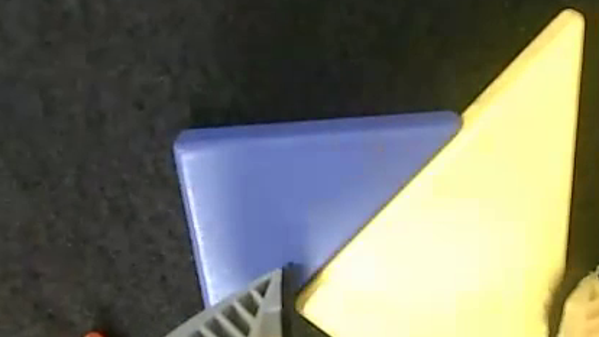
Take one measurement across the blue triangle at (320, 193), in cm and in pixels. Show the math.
Physical span ≈ 4.2 cm
Edge pixels: (188, 219), (412, 176)
Span in the image = √((412 − 188)² + (219 − 176)²) = 228 px
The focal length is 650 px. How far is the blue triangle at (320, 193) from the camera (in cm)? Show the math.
Depth = focal length × physical span ÷ span in the image = 650 × 4.2 ÷ 228 = 12.0 cm
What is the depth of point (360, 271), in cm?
12.0
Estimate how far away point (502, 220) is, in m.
0.12
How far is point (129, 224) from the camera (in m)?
0.13
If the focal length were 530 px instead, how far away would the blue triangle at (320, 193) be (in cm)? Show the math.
Depth = focal length × physical span ÷ span in the image = 530 × 4.2 ÷ 228 = 9.8 cm
